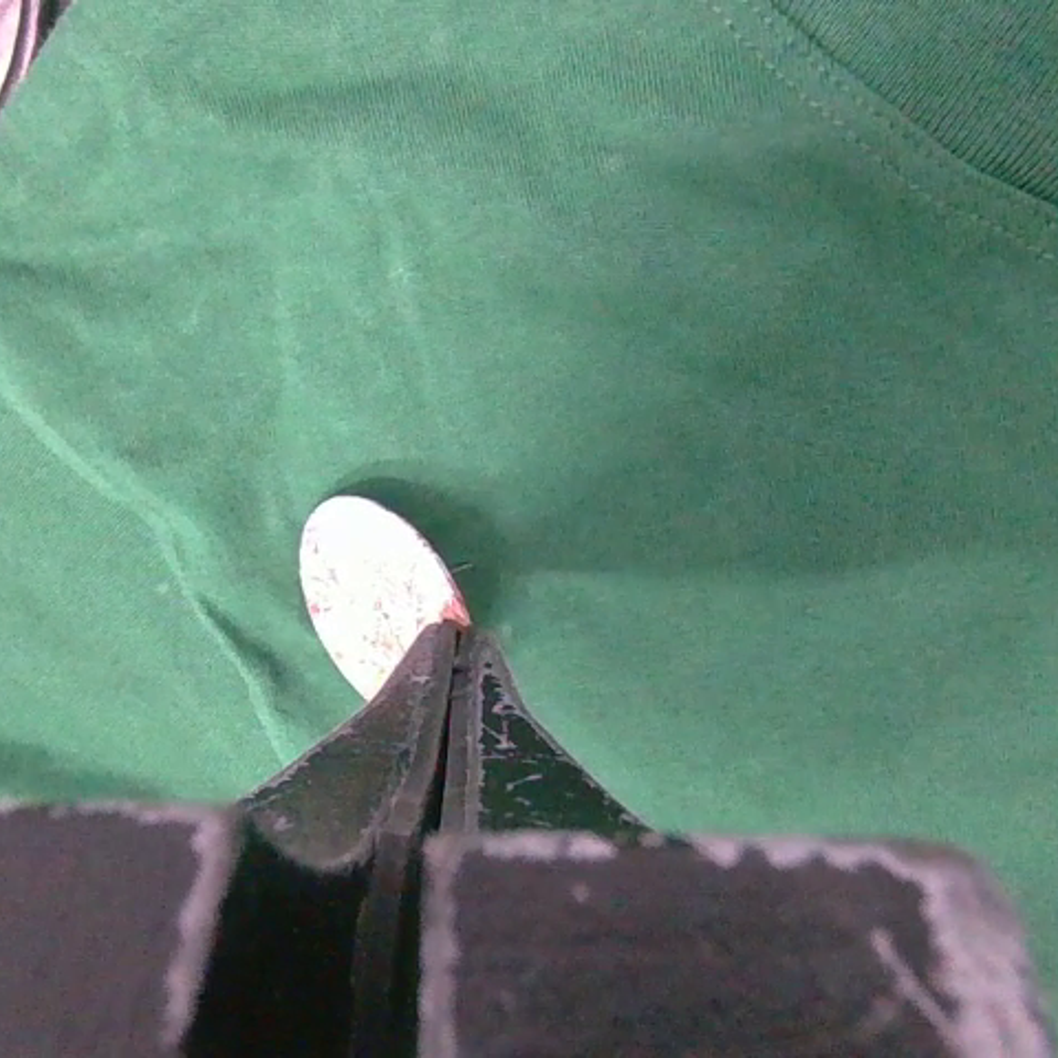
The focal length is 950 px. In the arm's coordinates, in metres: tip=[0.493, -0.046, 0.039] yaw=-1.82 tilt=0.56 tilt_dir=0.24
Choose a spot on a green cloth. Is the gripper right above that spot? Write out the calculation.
Green cloth: at (858, 329)
Spot straight below the gripper: (498, 594)
Offset right in the picture ≈ 0.052 m
Offset up in the picture ≈ 0.050 m
Picture right, in the arm's axes = (cos(yaw), sin(yaw)) = (cos(-1.82), sin(-1.82)) = (-0.247, -0.969)
Picture up, in the arm's axes = (-sin(yaw), cos(yaw)) = (0.969, -0.247)
Move = offset right × picture right + offset up × picture up = 0.052 × (-0.247, -0.969) + 0.050 × (0.969, -0.247) = (0.036, -0.063) m
New position = tip + move = (0.493, -0.046) + (0.036, -0.063) = (0.529, -0.109) m
Length of the move = √(0.036² + (-0.063)²) = 0.073 m
Lined up (within 0.02 m)? 0.073 ≥ 0.02, so no
